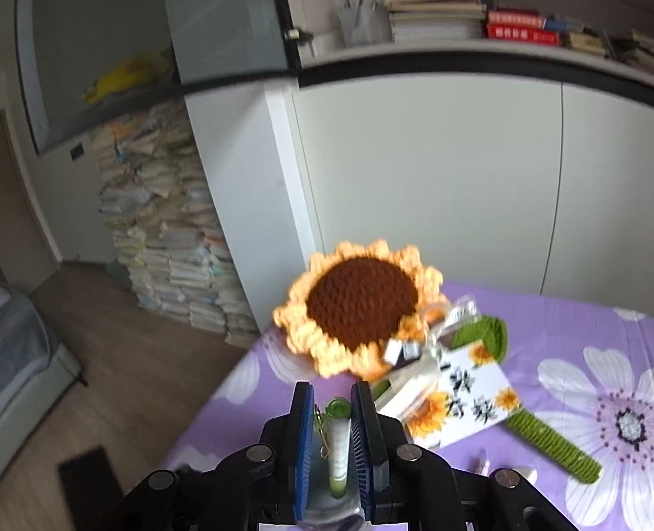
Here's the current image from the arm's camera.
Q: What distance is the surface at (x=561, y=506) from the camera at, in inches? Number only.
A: 6.3
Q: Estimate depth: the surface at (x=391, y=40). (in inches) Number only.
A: 20.6
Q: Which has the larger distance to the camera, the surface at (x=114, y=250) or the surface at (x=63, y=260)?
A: surface at (x=63, y=260)
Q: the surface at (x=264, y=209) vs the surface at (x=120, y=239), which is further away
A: surface at (x=120, y=239)
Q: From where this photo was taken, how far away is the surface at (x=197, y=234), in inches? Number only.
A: 40.3
